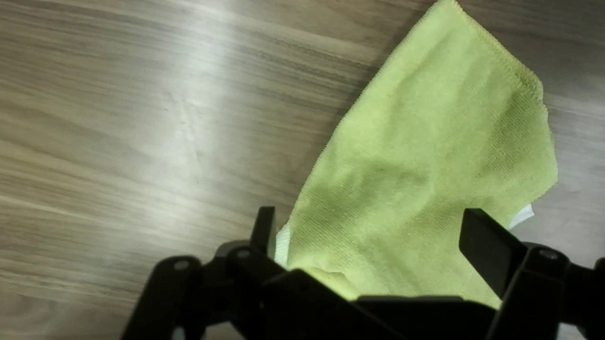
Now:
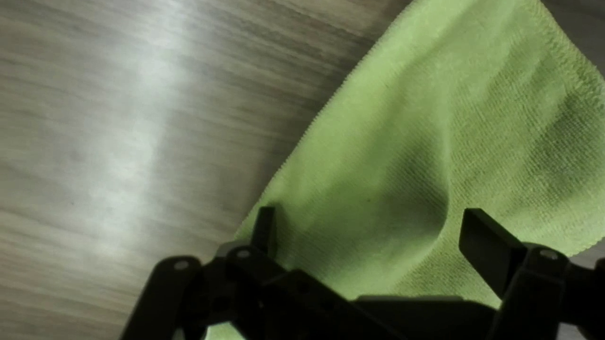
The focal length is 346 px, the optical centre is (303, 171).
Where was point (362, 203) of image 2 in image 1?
[378, 172]
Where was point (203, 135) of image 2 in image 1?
[275, 135]
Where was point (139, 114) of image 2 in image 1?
[237, 125]
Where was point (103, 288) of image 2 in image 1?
[217, 237]
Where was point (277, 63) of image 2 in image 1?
[318, 87]
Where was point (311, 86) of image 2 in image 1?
[341, 100]
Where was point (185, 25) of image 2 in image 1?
[262, 70]
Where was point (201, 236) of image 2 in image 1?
[276, 201]
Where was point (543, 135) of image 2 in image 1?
[499, 120]
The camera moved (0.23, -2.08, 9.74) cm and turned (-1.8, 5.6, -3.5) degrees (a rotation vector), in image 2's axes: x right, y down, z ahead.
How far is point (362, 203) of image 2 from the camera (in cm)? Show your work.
In image 1: (378, 172)
Lens distortion: small
Corrected for the turn = (378, 172) rotated by (1.8, -5.6, 3.5) degrees = (343, 165)
Parallax in y = 165 - 203 = -38 px
Pixels from centre = 165 - 171 = -6 px
Depth = (focal length · move down - pixels from centre · move ahead) / parallax = (346 · (-2.08) - (-6) · 9.74) / (-38) = (-719.68 - (-58.44)) / (-38) = -661.24 / (-38) = 17.4 cm
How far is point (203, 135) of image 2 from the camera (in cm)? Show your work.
In image 1: (275, 135)
Lens distortion: small
Corrected for the turn = (275, 135) rotated by (1.8, -5.6, 3.5) degrees = (243, 121)
Parallax in x = 243 - 203 = 40 px
Pixels from centre = 243 - 303 = -60 px
Depth = (focal length · move right - pixels from centre · move ahead) / parallax = (346 · 0.23 - (-60) · 9.74) / 40 = (79.58 - (-584.4)) / 40 = 663.98 / 40 = 16.6 cm
